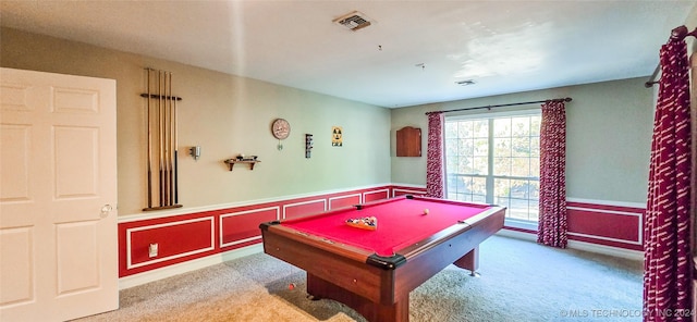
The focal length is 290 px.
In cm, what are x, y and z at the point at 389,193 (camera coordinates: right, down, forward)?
(85, 67, 610)

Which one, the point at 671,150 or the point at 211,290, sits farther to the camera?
the point at 211,290

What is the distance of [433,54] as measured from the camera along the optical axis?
2883 millimetres

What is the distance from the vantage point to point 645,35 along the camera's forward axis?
2402mm

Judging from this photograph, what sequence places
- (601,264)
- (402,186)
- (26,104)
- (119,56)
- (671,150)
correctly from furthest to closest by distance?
(402,186) → (601,264) → (119,56) → (26,104) → (671,150)

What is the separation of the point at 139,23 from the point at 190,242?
7.37ft

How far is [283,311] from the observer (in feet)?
8.06

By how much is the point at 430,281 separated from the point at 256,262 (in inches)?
80.5

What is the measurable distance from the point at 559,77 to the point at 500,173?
170cm

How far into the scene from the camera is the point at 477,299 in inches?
104

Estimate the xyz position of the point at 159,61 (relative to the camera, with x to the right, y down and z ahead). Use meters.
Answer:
(-1.97, -1.04, 3.06)

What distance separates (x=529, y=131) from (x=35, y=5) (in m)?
5.59

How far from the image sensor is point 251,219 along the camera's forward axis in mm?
3842

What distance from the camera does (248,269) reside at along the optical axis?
3.36 m

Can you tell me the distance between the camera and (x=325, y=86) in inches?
167

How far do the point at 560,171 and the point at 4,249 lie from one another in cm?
589

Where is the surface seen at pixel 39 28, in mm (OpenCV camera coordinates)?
(-2455, -1052, 2326)

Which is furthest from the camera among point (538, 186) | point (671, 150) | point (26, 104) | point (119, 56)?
point (538, 186)

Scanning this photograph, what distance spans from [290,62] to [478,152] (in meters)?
3.60

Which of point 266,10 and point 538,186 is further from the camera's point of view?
point 538,186

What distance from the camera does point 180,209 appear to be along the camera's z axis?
3223mm

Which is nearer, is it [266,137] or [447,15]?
[447,15]

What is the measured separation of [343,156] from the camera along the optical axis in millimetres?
5137
